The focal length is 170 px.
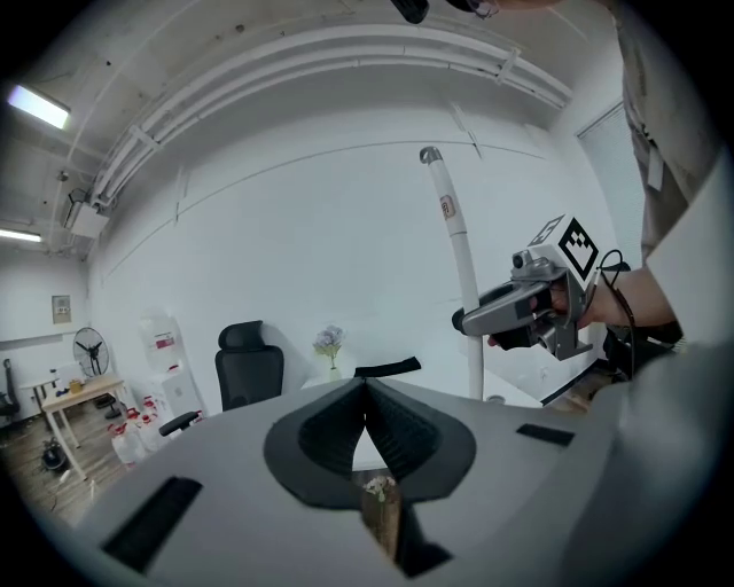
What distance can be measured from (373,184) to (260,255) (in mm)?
806

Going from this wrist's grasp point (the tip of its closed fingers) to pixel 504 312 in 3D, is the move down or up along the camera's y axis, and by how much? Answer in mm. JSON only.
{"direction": "up", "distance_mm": 34}

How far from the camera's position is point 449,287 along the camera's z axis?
3.020 feet

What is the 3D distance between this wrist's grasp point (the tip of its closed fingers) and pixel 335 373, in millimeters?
698

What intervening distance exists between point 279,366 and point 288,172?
3.911 ft

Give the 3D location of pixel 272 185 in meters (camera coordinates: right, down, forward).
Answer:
(-0.615, -0.716, 0.955)

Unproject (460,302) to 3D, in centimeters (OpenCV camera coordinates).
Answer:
(54.2, 5.1, 91.8)

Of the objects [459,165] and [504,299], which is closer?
[504,299]

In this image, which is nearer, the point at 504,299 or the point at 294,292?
the point at 504,299

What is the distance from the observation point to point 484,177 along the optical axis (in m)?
0.91

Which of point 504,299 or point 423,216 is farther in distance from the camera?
point 423,216

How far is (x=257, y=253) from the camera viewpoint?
3.152 ft

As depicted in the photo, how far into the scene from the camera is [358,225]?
936 mm

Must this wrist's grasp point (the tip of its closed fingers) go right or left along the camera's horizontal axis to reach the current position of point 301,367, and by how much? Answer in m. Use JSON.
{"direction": "left", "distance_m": 0.395}

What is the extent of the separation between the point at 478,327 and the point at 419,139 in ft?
4.45

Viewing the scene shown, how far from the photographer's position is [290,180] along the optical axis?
951 millimetres

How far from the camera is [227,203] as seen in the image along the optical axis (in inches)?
38.18

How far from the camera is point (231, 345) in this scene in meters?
0.88

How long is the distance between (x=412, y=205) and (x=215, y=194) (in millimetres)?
1455

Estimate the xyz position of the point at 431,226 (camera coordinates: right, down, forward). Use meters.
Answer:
(0.379, -0.384, 0.922)

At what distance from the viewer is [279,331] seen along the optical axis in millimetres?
961

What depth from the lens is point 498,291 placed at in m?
0.20

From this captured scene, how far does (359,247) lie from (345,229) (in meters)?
0.13

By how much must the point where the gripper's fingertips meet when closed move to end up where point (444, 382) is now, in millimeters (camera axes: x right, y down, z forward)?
(327, 327, 544)

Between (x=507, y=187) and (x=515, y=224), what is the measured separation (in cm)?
28.2
